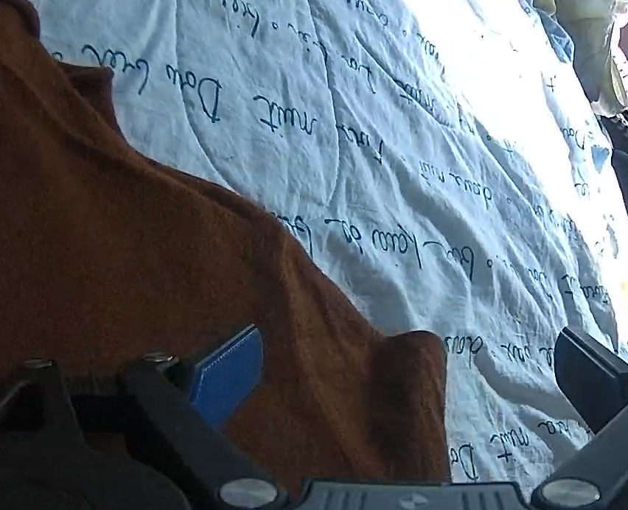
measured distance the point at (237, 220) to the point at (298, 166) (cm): 7.0
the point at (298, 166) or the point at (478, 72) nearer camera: point at (298, 166)
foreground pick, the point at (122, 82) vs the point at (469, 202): point at (122, 82)
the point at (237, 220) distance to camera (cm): 23.6
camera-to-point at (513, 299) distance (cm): 38.0
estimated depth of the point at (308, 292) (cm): 25.0
